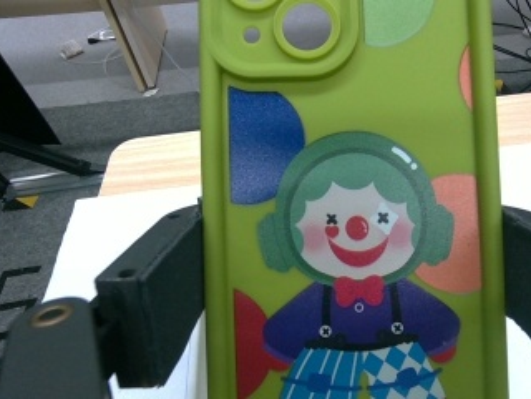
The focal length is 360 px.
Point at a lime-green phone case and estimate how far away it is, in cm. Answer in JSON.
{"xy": [352, 203], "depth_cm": 8.7}
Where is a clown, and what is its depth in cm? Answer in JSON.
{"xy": [357, 225], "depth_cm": 8.7}
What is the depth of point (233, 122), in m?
0.088
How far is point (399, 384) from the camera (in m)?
0.085
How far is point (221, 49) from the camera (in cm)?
8.6
